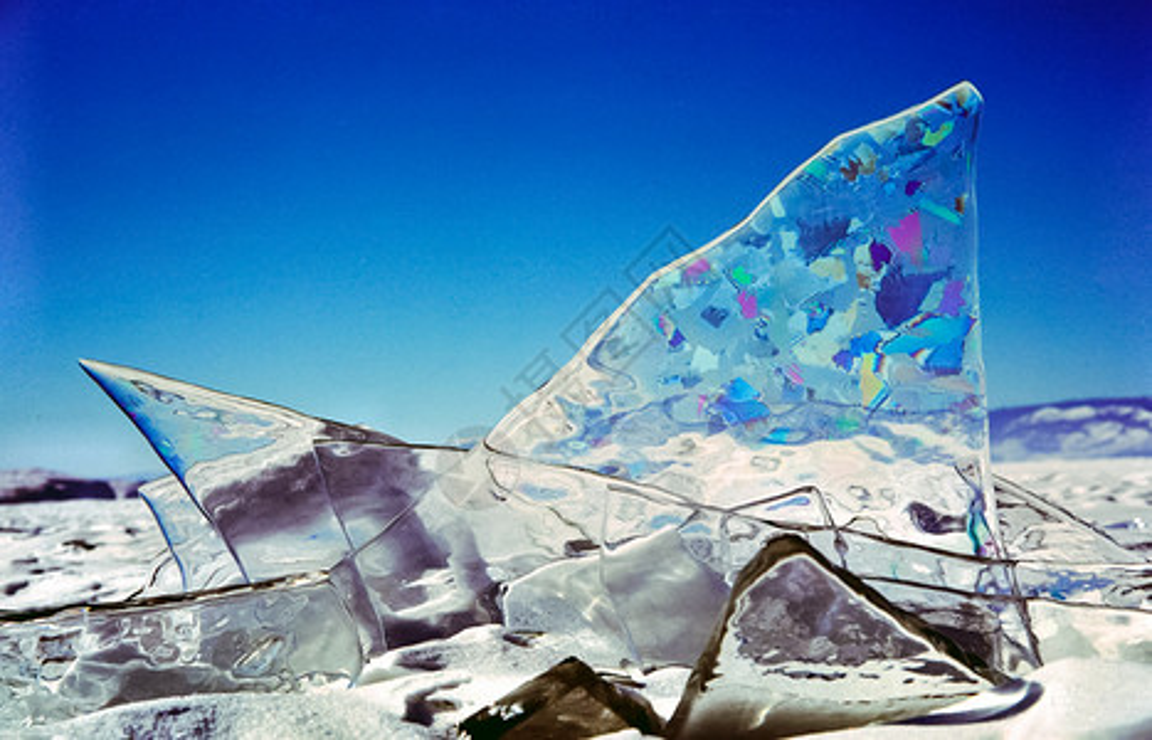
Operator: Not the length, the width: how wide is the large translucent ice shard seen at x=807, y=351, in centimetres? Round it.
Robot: approximately 50 centimetres
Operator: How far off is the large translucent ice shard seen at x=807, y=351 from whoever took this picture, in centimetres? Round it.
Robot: approximately 108 centimetres
